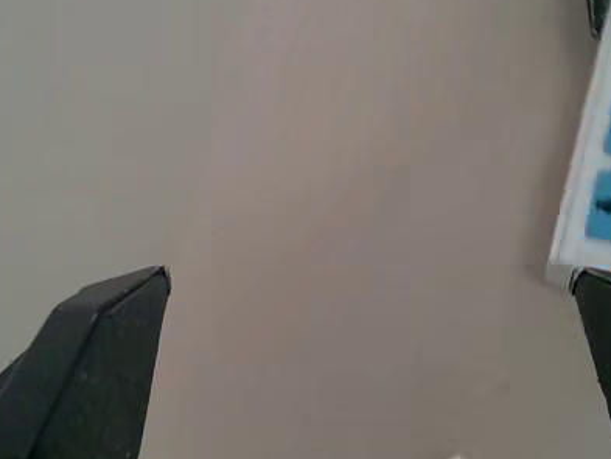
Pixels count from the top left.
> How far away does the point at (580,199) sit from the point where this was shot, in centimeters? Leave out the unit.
26.7
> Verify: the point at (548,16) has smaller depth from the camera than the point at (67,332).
no
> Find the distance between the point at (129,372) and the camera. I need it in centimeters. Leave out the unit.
8.3
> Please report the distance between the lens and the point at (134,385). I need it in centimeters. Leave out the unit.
8.5
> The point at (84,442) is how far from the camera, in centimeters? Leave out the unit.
6.7
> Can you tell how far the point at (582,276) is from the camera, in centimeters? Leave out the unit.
10.3
